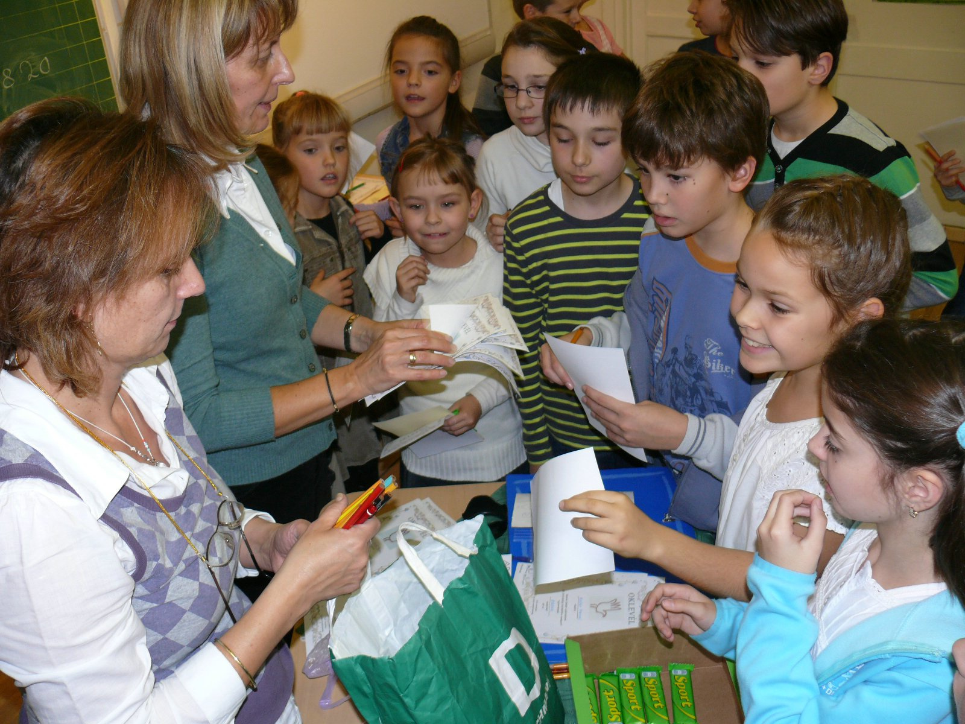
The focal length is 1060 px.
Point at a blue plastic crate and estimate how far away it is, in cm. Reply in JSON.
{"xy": [622, 480], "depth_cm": 164.2}
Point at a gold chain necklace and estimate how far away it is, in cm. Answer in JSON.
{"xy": [125, 463], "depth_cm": 111.2}
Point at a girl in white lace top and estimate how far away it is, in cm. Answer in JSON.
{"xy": [789, 341], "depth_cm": 129.5}
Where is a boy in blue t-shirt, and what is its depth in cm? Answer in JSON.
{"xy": [683, 265], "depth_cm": 160.7}
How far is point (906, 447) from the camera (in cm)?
102.5
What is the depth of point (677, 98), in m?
1.559
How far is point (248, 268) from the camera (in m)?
1.490
